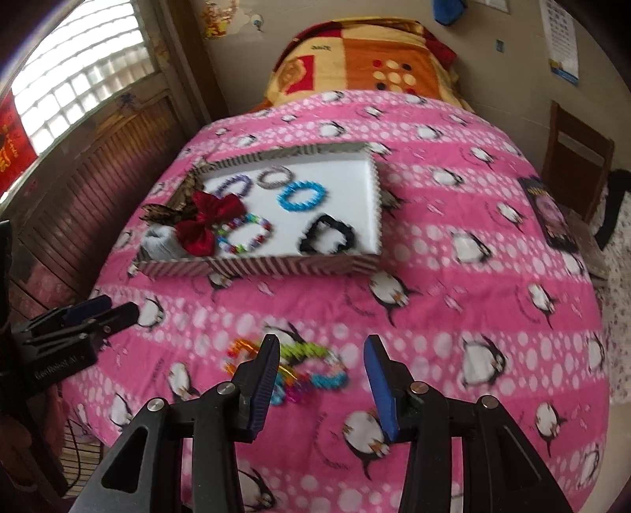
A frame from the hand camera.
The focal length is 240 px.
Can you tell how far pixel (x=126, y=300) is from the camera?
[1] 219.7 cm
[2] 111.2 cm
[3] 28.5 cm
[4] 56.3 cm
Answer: 3
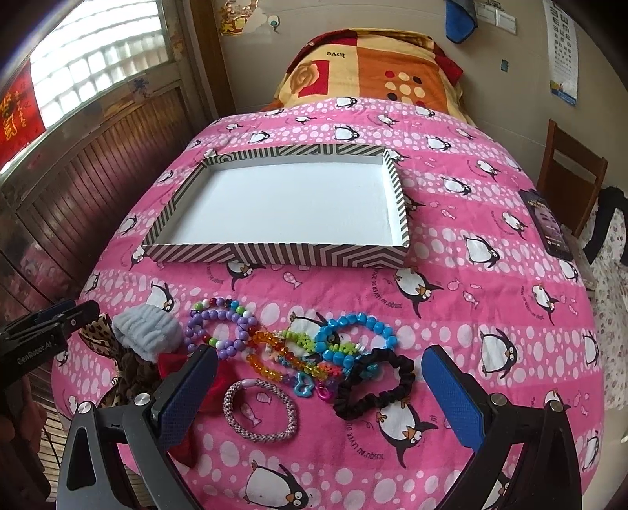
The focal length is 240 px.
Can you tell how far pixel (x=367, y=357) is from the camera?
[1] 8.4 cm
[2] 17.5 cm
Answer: 2
